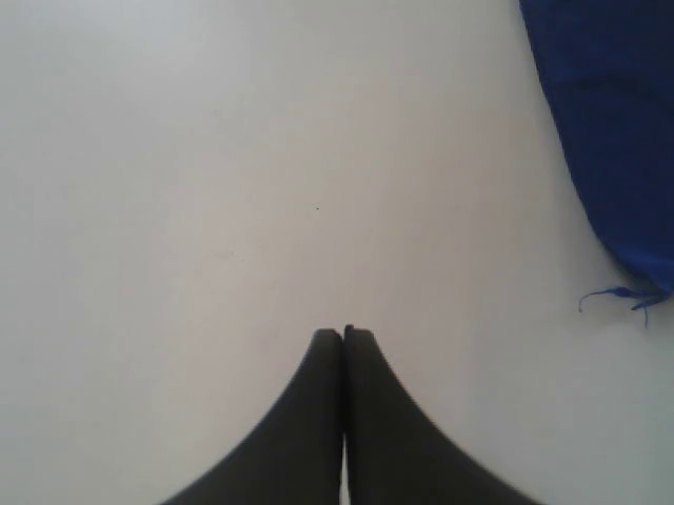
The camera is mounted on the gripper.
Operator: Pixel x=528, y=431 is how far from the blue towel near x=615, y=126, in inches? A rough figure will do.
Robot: roughly 7 inches
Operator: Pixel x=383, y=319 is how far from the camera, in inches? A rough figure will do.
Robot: roughly 11 inches
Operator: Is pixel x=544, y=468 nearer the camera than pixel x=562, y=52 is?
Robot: yep
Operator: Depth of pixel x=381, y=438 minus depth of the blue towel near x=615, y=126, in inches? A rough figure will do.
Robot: roughly -9 inches
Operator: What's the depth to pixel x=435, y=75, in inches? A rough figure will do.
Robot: roughly 12 inches
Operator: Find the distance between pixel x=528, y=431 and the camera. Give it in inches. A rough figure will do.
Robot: roughly 10 inches
